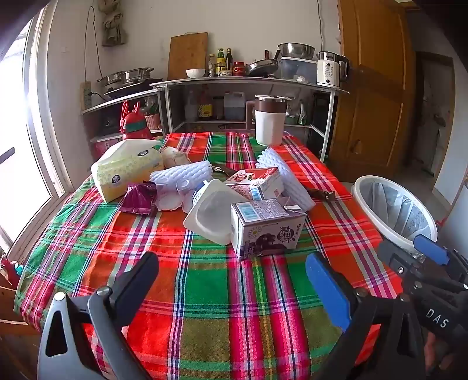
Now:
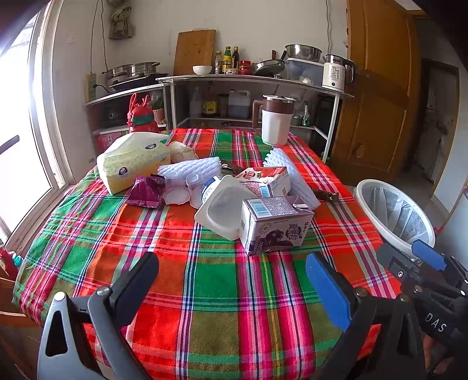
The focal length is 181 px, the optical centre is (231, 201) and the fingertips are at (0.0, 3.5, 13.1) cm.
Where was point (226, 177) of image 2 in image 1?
[213, 181]
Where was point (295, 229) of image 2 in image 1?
[287, 231]
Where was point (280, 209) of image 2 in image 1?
[269, 212]
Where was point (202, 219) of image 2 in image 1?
[191, 225]
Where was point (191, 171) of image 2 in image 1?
[181, 176]
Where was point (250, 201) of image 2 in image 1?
[239, 205]
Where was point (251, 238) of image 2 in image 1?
[241, 243]
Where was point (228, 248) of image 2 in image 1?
[220, 253]
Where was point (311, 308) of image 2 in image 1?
[305, 313]
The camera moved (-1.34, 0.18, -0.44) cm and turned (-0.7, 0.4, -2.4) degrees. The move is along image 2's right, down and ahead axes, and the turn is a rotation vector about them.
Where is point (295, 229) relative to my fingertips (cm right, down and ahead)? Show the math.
Same point in image 1: (287, 231)
Lens distortion: too large to triangulate
Estimated depth: about 18.3 cm
Right of the camera: about 6.9 cm
Down from the camera: about 3.0 cm
Offset = (right, down, depth) - fingertips = (6.9, 3.0, 18.3) - (0.0, 3.5, 13.1) = (6.9, -0.5, 5.2) cm
Between the fingers? no
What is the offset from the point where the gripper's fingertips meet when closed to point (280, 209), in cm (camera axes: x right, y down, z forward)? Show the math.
Same point in image 1: (269, 212)
Lens distortion: small
Corrected for the turn = (269, 212) rotated by (0.7, -0.4, 2.4) degrees = (267, 211)
Parallax in x = 267 - 280 = -13 px
Pixels from centre = 267 - 231 = 36 px
Depth = (focal length * move right - pixels from centre * move ahead) / parallax = (181 * (-1.34) - 36 * (-0.44)) / (-13) = (-242.54 - (-15.84)) / (-13) = -226.7 / (-13) = 17.4 cm
Right of the camera = (x - centre x) * depth / focal length = (280 - 231) * 17.4 / 181 = 4.7 cm
Down from the camera = (y - centre y) * depth / focal length = (209 - 201) * 17.4 / 181 = 0.8 cm
Offset = (right, down, depth) - fingertips = (4.7, 0.8, 17.4) - (0.0, 3.5, 13.1) = (4.7, -2.7, 4.3) cm
Between the fingers? no
